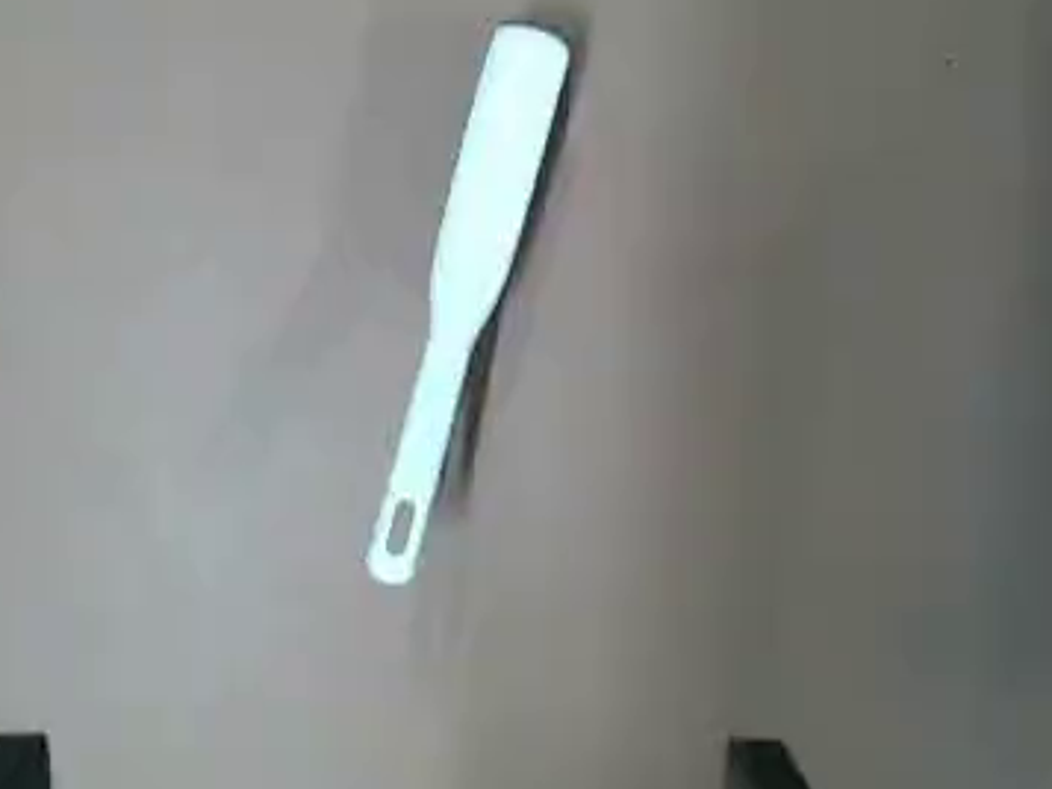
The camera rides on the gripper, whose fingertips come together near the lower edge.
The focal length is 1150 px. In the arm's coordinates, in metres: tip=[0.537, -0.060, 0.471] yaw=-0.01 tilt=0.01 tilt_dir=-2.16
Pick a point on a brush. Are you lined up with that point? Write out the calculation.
Brush: at (484, 222)
Where the gripper would land: (459, 374)
Offset right in the image ≈ 0.013 m
Offset up in the image ≈ 0.075 m
Image right, in the arm's axes = (cos(yaw), sin(yaw)) = (cos(-0.01), sin(-0.01)) = (1.000, -0.010)
Image up, in the arm's axes = (-sin(yaw), cos(yaw)) = (0.010, 1.000)
Move = offset right · image right + offset up · image up = 0.013 · (1.000, -0.010) + 0.075 · (0.010, 1.000) = (0.014, 0.075) m
New position = tip + move = (0.537, -0.060) + (0.014, 0.075) = (0.551, 0.015) m
Distance to move = √(0.014² + 0.075²) = 0.076 m
Lined up (within 0.02 m)? 0.076 ≥ 0.02, so no
